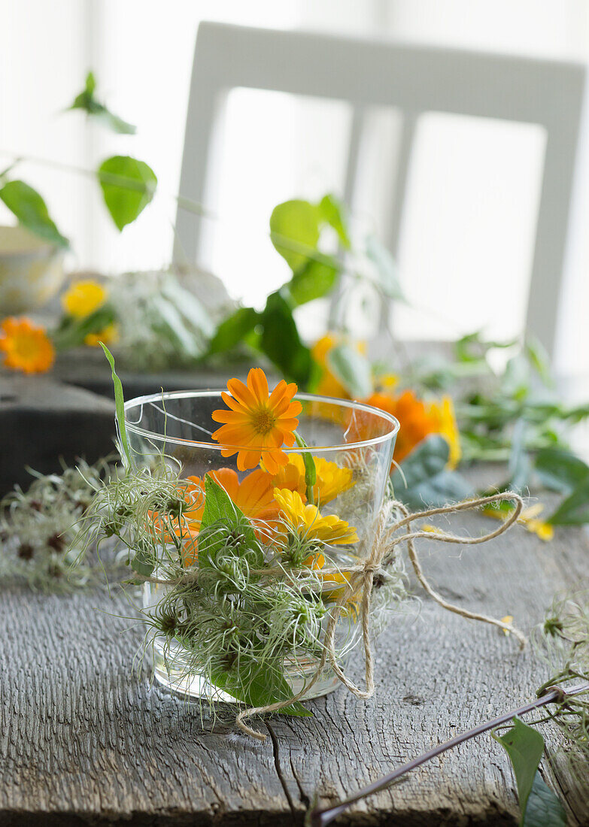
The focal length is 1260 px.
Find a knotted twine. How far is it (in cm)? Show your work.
Pixel: (367, 583)
Edges: (246, 732), (508, 491)
Apparent size = sqrt((508 - 246)^2 + (732 - 491)^2) = 356 px
Actual size: about 11.8 cm
Depth = focal length * actual size / apparent size = 1260 * 11.8 / 356 = 41.8 cm
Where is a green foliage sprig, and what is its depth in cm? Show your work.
Pixel: (215, 589)
Edges: (118, 480), (309, 713)
Apparent size = sqrt((309 - 118)^2 + (713 - 480)^2) = 301 px
Actual size: about 9.7 cm
Depth = focal length * actual size / apparent size = 1260 * 9.7 / 301 = 40.6 cm
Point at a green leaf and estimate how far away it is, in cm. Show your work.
Pixel: (118, 406)
Edges: (105, 345), (129, 468)
Apparent size = sqrt((129 - 105)^2 + (468 - 345)^2) = 125 px
Actual size: about 4.0 cm
Depth = focal length * actual size / apparent size = 1260 * 4.0 / 125 = 40.3 cm
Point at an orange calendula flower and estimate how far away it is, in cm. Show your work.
Pixel: (239, 495)
Edges: (159, 529), (272, 488)
Apparent size = sqrt((272 - 159)^2 + (529 - 488)^2) = 120 px
Actual size: about 3.9 cm
Depth = focal length * actual size / apparent size = 1260 * 3.9 / 120 = 41.0 cm
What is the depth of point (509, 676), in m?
0.458
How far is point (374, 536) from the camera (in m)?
0.424
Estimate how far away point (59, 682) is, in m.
0.441
